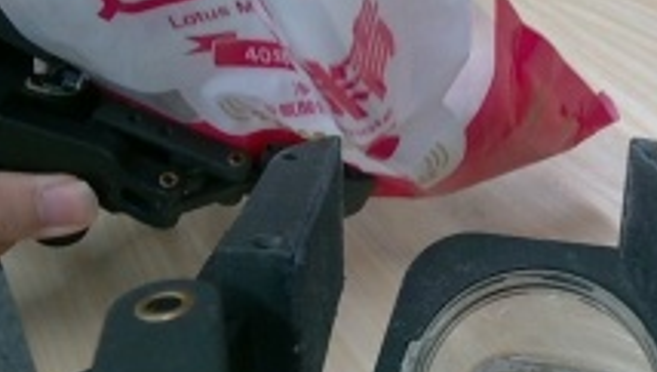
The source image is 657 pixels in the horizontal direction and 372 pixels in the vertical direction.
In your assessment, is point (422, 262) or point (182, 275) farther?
point (182, 275)

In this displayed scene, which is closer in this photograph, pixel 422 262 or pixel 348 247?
pixel 422 262

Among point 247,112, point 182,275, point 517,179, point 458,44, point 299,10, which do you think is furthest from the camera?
point 182,275

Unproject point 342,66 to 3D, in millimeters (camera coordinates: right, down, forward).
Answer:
(3, -25, 141)

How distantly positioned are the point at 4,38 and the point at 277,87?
0.078m

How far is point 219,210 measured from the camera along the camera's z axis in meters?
0.317

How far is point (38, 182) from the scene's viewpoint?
0.209m

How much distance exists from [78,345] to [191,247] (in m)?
0.059

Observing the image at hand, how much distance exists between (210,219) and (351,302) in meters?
0.085

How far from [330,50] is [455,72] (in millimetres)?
36

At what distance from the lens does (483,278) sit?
16.3 cm

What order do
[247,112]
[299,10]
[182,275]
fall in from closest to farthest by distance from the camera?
[299,10] → [247,112] → [182,275]

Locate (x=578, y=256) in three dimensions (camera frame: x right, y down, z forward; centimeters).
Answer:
(6.1, 1.7, 15.6)

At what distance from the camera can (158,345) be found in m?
0.066

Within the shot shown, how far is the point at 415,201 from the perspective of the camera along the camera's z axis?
0.928 ft

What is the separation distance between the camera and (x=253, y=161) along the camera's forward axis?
0.688 feet

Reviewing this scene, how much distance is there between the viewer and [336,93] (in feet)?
0.479

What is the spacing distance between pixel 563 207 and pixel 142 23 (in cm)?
17.2

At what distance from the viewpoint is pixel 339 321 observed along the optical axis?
0.264m

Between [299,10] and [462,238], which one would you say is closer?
[299,10]

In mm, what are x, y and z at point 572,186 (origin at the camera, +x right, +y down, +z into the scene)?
(99, 0, 261)

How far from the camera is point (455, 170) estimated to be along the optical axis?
183 mm

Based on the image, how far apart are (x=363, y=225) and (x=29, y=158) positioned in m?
0.131
